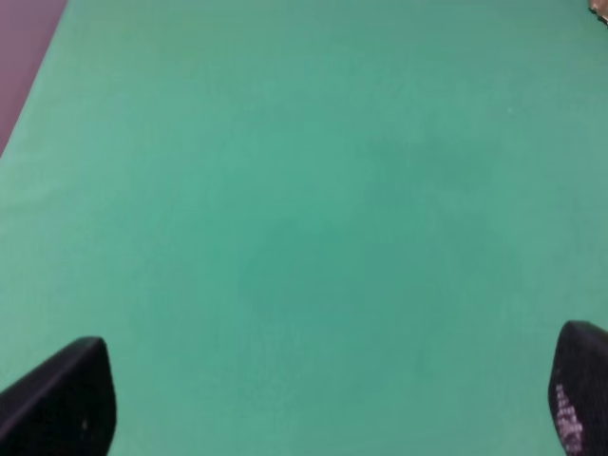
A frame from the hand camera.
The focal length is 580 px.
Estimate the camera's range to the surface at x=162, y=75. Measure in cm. 52.0 centimetres
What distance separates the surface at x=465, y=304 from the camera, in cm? 38.7 centimetres
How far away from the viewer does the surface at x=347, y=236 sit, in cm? 42.1 centimetres
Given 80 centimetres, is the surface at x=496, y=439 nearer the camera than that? Yes
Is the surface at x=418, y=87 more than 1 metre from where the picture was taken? No
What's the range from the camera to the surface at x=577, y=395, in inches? 4.0 inches
